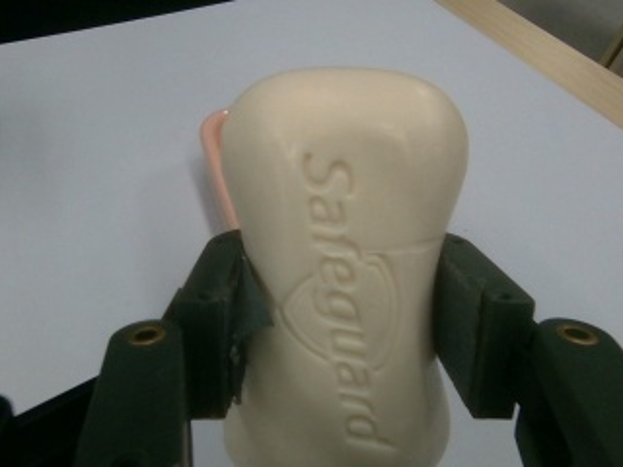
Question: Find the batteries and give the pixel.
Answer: I can't find the batteries in this picture.

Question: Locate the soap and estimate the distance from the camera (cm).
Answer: (351, 253), 8.1 cm

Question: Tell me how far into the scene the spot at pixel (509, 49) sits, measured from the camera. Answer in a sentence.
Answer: Its depth is about 39.0 cm.

